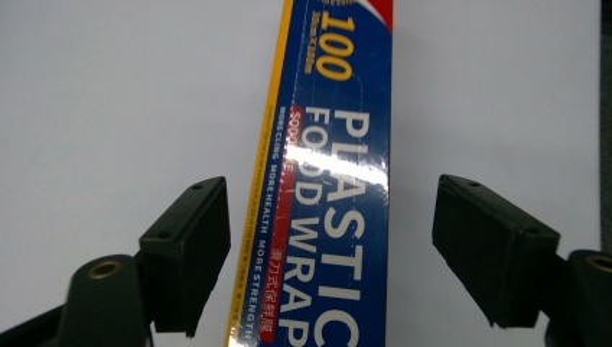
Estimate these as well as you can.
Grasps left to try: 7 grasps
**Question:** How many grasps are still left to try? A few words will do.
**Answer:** 7 grasps

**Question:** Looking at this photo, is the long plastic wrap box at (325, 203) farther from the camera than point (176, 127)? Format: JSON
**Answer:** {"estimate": false}

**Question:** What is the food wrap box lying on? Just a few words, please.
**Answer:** A pale, whitish surface

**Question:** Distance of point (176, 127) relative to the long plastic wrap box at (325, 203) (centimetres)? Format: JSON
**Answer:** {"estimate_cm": 12.8}

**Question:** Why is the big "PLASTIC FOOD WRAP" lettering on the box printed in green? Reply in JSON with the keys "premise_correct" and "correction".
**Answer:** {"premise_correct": false, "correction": "The big lettering is white, not green."}

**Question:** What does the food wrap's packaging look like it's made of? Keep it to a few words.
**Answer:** Glossy printed cardboard

